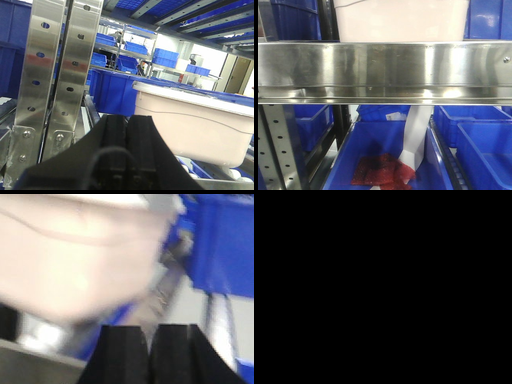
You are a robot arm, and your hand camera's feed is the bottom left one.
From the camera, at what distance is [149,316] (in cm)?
46.6

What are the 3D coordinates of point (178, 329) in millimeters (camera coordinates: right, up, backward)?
(15, -12, -112)

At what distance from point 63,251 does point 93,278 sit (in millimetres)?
41

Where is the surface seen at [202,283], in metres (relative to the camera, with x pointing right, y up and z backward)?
(0.129, 0.008, -0.648)

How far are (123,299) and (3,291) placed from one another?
13.0cm

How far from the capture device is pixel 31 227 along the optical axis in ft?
1.174

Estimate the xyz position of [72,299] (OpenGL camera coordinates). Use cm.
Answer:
(-5.3, -1.0, -37.6)

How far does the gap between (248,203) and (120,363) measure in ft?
1.806

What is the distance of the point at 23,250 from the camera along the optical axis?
14.70 inches

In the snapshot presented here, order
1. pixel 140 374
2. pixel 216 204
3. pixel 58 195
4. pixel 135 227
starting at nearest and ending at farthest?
pixel 140 374 < pixel 58 195 < pixel 135 227 < pixel 216 204

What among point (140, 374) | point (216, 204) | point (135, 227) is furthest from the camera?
point (216, 204)

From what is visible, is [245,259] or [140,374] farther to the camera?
[245,259]

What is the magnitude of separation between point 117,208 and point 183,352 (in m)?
0.263

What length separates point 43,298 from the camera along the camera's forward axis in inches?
14.93

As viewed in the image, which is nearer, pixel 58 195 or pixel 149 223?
pixel 58 195

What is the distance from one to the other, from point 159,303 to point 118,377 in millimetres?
439

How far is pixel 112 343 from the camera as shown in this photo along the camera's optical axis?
0.104 m

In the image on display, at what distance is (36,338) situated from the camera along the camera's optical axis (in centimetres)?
37.7

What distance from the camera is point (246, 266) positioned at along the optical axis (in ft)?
2.049

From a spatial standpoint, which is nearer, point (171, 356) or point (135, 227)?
point (171, 356)

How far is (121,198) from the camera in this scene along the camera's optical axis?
34.0cm

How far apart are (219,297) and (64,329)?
29.5 cm

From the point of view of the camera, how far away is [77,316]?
0.386 metres
